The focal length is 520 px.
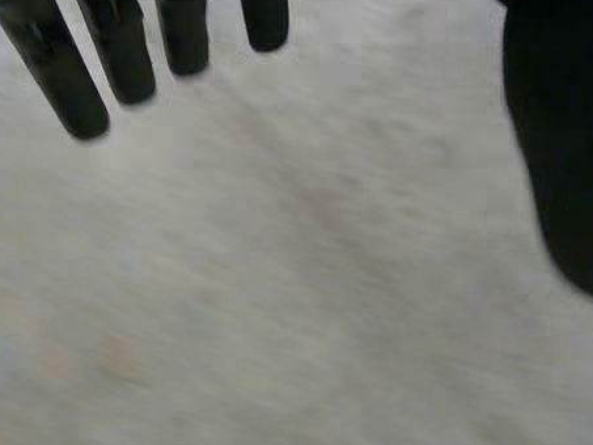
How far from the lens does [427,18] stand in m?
0.713

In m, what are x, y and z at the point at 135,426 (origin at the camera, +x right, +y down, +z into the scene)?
(-0.160, 0.203, 0.499)

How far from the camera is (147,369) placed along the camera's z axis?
51.8 centimetres

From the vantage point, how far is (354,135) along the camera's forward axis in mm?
639

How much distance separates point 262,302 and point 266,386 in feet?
0.288

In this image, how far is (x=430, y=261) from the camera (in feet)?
1.962

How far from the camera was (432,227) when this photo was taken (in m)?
0.613

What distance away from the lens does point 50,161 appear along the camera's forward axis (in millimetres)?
575

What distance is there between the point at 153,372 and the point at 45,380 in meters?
0.108

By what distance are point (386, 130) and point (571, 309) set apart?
0.993ft

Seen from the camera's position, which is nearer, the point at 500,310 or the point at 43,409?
the point at 43,409

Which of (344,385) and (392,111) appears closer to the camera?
(344,385)

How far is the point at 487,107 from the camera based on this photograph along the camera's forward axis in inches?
26.70

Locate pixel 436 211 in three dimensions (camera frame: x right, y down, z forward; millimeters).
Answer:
(167, -13, 620)

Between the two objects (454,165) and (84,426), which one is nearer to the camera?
(84,426)

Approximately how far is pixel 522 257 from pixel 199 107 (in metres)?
0.426

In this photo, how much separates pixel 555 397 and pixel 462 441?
0.120m

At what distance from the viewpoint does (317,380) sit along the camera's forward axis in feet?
1.763

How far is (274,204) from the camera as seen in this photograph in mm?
595

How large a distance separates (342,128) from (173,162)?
0.209 meters

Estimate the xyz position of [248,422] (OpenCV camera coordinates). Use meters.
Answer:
(-0.049, 0.203, 0.514)
